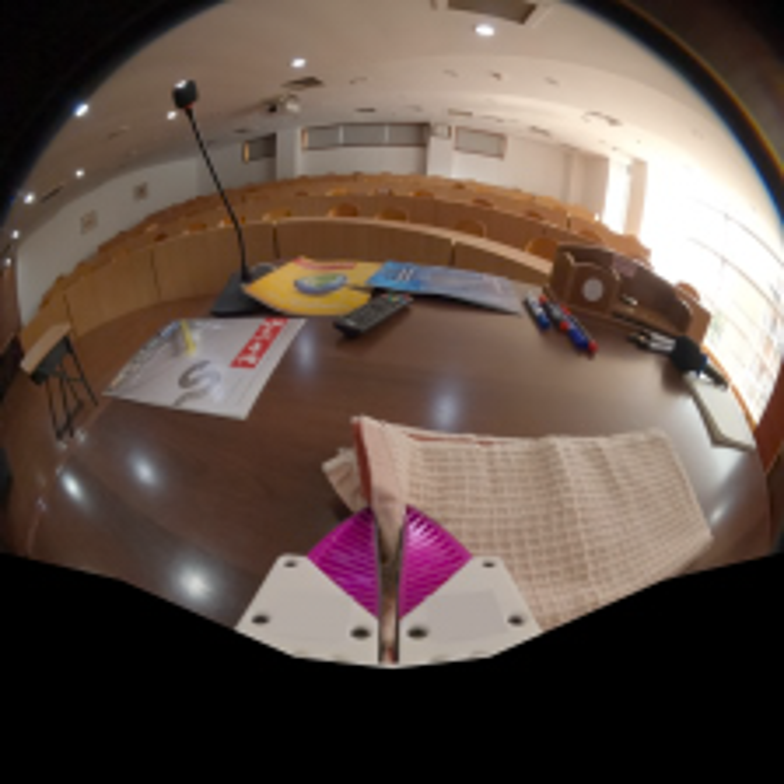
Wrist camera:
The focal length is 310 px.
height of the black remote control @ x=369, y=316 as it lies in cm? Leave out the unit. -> 2.1
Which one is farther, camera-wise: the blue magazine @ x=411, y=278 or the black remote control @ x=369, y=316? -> blue magazine
